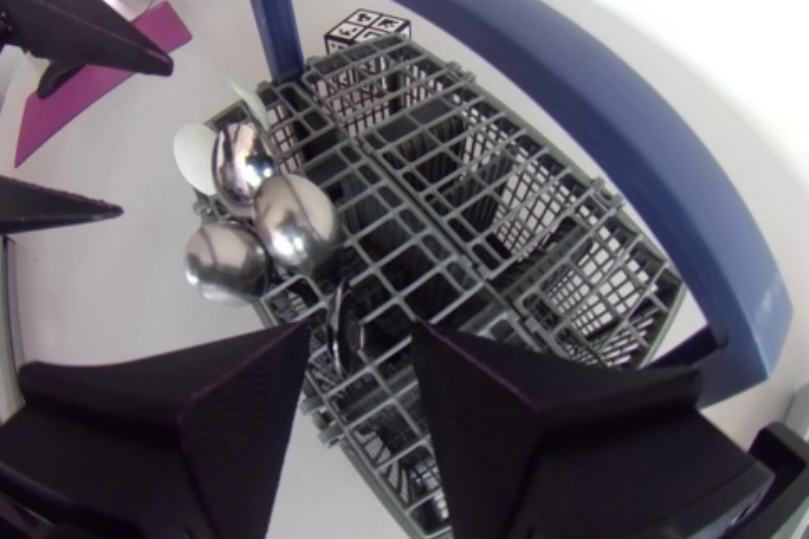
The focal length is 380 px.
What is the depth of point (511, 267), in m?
0.136
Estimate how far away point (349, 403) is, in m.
0.117
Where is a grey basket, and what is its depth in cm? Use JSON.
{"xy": [566, 257], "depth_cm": 13.2}
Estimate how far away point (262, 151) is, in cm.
13.3
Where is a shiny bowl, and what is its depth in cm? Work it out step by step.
Location: (225, 254)
Edges: (227, 222), (227, 303)
Size in pixels = 303 - 222 = 81 px
Actual size ≈ 2.6 cm
Distance = focal length * actual size / size in pixels = 380 * 2.6 / 81 = 12.2 cm
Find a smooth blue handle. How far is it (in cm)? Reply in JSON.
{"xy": [621, 121], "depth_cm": 4.4}
